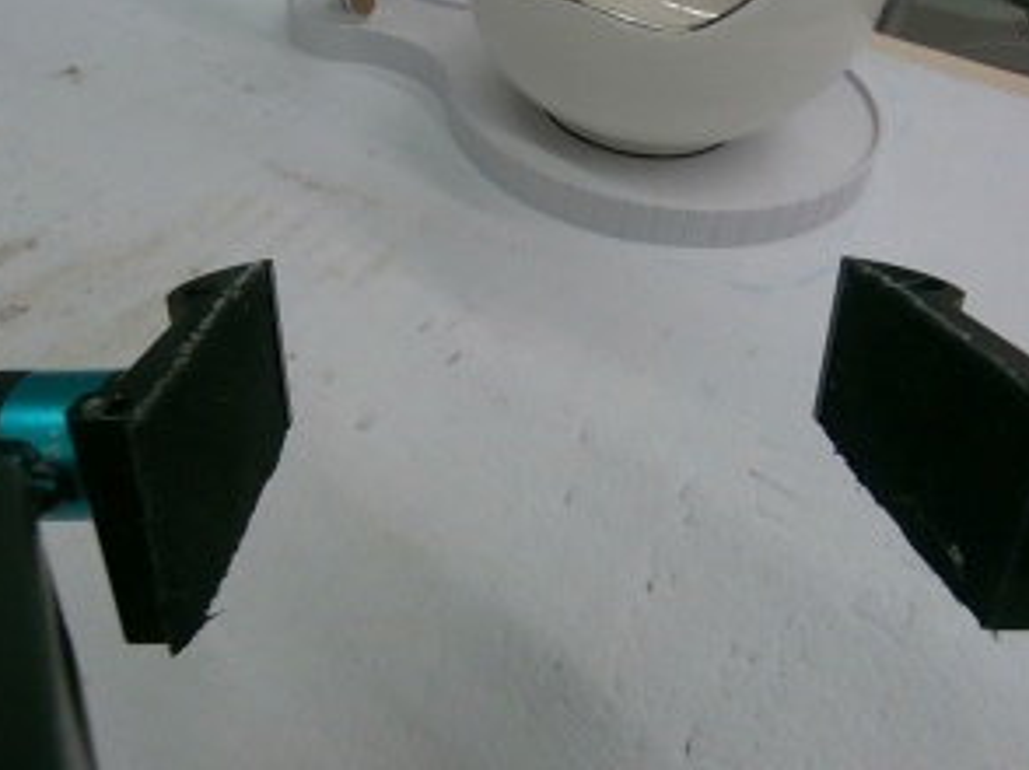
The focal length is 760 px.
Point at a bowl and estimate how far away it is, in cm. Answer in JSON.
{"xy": [680, 36], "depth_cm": 20.4}
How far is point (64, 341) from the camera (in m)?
0.210
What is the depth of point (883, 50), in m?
0.365
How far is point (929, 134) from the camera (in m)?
0.314
